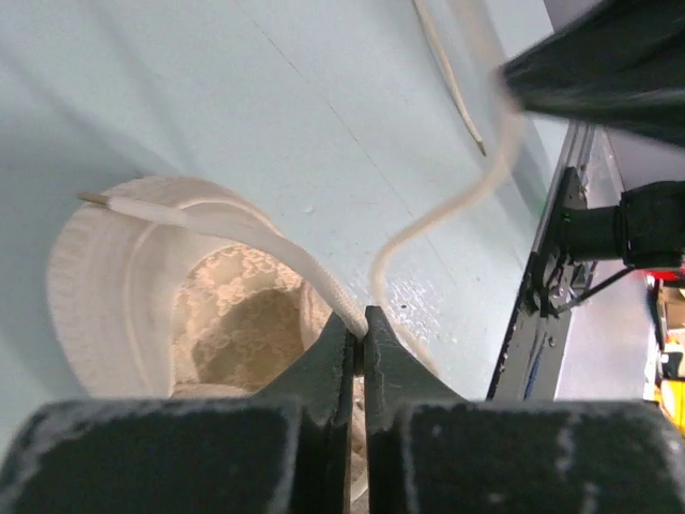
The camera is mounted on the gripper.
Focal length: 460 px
Compared to pixel (139, 225), how much farther from the lens is pixel (469, 131) (cm)? Roughly 25.6 cm.
Can you tell if pixel (643, 329) is more than 60 cm away from the camera? Write 1 for yes and 0 for no. 1
I'd like the distance from the camera to pixel (86, 136). Use cm. The camera is 18.6 cm from pixel (86, 136).
please estimate depth for pixel (681, 336)
Use cm. I'd say 356.1 cm.
distance from camera to pixel (213, 49) (cm)? Roughly 22.9 cm.
Pixel (681, 336) and pixel (680, 346): distance (cm)? Close to 8.4 cm.
What's the depth of pixel (680, 346) in this frame (cm)? 357.9 cm or so.
Work out how far pixel (86, 136) is from pixel (213, 49). Use cm. Roughly 7.9 cm.
